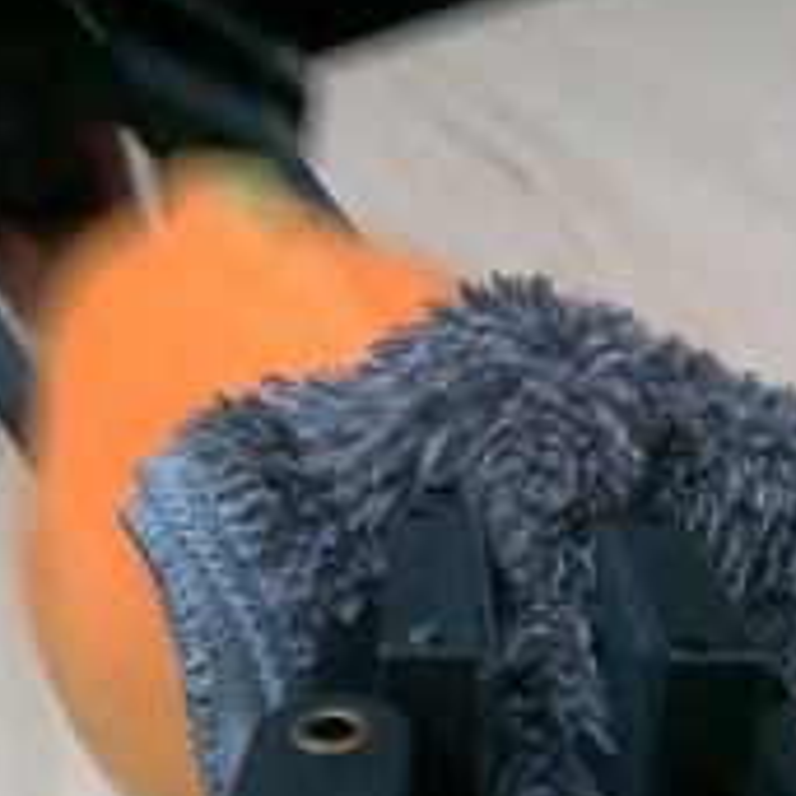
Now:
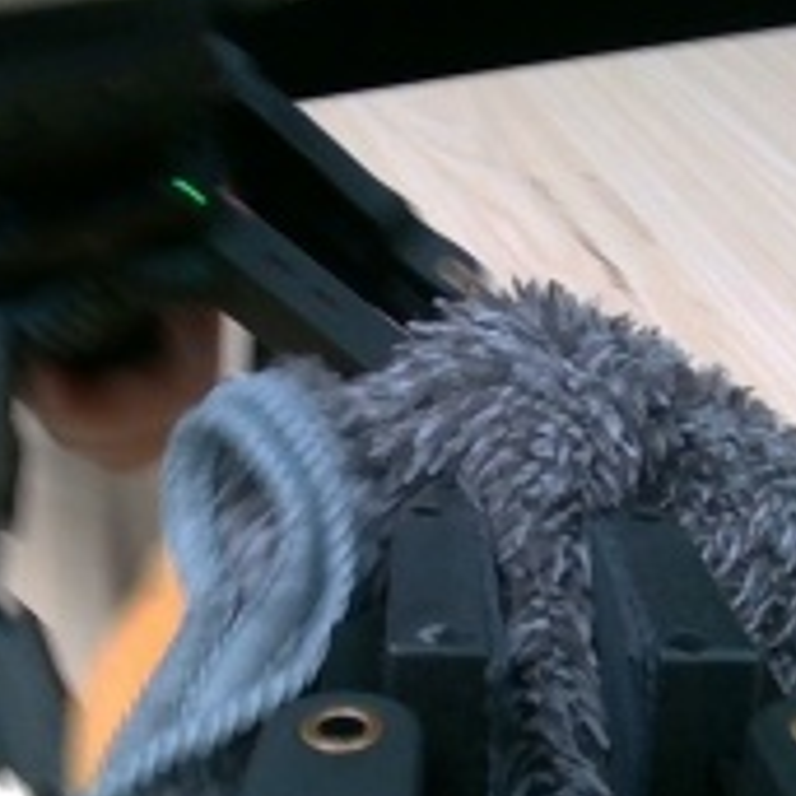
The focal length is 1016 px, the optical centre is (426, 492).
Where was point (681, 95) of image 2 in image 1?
[594, 35]
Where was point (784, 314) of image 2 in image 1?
[701, 190]
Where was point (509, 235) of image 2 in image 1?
[438, 177]
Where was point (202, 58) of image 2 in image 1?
moved
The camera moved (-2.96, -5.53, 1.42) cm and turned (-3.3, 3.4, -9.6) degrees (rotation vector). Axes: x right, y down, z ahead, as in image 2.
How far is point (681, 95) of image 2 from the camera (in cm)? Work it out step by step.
Same point in image 1: (594, 35)
Lens distortion: small
Without the rotation = (594, 35) rotated by (3.3, -3.4, 9.6) degrees = (616, -1)
Disparity in y = -1 - 95 = -96 px
Pixels from centre = -1 - 492 = -493 px
Depth = (focal length * move down - pixels from centre * move ahead) / disparity = (1016 * (-5.53) - (-493) * 1.42) / (-96) = (-5618.48 - (-700.06)) / (-96) = -4918.42 / (-96) = 51.2 cm
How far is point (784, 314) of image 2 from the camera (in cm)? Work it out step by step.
Same point in image 1: (701, 190)
Lens distortion: small
Without the rotation = (701, 190) rotated by (3.3, -3.4, 9.6) degrees = (693, 176)
Disparity in y = 176 - 314 = -138 px
Pixels from centre = 176 - 492 = -316 px
Depth = (focal length * move down - pixels from centre * move ahead) / disparity = (1016 * (-5.53) - (-316) * 1.42) / (-138) = (-5618.48 - (-448.72)) / (-138) = -5169.76 / (-138) = 37.5 cm
